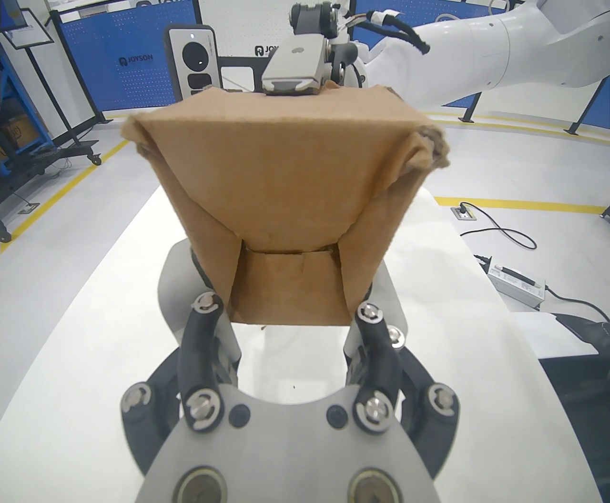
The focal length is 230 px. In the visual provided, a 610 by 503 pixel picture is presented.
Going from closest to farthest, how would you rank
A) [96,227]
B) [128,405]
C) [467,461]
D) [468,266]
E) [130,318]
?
[128,405]
[467,461]
[130,318]
[468,266]
[96,227]

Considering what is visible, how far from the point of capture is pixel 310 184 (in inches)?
2.58

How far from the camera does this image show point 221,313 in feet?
0.283

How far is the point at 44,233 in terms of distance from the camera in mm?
1296

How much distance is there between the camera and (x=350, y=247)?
0.271ft

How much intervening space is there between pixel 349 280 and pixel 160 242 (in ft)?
1.208

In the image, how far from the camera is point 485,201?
1.482 meters

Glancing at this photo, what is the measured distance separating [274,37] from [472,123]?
7.623 ft

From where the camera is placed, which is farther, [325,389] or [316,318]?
[325,389]

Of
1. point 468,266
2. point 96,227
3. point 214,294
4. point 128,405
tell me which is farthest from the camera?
point 96,227

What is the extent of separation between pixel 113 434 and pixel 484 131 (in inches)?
134.80

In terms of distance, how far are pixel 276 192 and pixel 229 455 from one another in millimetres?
67

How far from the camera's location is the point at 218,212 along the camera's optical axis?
0.074 metres

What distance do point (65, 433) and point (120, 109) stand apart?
3489 millimetres

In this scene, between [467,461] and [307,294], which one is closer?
[307,294]

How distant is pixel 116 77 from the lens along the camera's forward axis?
226.9 centimetres

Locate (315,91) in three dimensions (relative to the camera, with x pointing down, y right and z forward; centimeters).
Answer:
(-5.7, 0.8, 7.7)

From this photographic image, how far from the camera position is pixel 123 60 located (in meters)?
2.148

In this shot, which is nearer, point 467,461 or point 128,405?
point 128,405

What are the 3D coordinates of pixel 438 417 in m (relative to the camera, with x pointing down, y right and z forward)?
(0.048, 0.044, 0.064)

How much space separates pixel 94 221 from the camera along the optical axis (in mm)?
1358

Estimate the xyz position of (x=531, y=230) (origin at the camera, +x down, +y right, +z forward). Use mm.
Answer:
(-154, 1451, 1284)

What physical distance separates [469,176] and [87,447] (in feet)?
7.565
